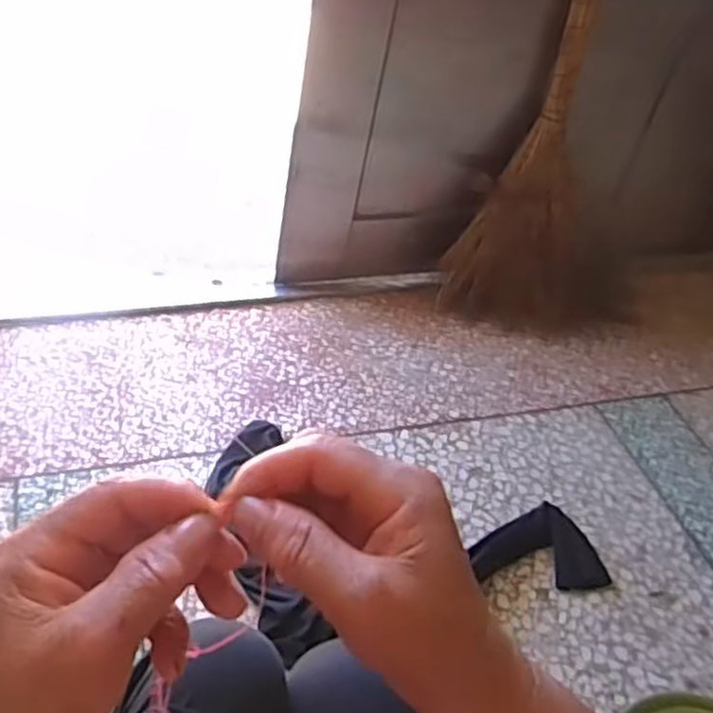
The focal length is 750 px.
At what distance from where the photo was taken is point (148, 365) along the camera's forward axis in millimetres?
1320

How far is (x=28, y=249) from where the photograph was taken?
1475mm

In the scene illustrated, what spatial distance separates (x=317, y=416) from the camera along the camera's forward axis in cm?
130.3

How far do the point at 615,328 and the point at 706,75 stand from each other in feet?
1.708

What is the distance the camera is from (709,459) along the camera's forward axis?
139.5cm

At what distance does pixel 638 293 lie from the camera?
5.703 ft

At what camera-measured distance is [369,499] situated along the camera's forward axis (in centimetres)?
28.5

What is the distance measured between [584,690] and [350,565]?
92.8cm

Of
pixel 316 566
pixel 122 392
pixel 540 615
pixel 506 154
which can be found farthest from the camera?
pixel 506 154

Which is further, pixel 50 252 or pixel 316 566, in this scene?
pixel 50 252

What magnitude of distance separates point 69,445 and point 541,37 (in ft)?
3.434

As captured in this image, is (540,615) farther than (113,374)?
No

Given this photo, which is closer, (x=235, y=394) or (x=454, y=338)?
(x=235, y=394)

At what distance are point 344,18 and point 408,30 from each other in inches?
4.57

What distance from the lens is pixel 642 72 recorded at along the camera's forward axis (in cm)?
147.9

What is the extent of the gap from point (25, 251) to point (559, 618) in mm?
1178

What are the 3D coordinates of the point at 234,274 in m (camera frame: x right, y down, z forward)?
(-0.257, -0.173, 1.547)

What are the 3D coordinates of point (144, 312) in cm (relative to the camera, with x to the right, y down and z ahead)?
(-41.7, -8.6, 144.0)

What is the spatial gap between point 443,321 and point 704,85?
0.686m

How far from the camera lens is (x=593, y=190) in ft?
5.377

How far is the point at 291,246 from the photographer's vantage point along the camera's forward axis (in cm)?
147.8

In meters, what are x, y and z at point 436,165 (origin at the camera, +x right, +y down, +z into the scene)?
(0.152, -0.373, 1.456)

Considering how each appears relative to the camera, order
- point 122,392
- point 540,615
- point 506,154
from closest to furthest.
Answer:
point 540,615
point 122,392
point 506,154
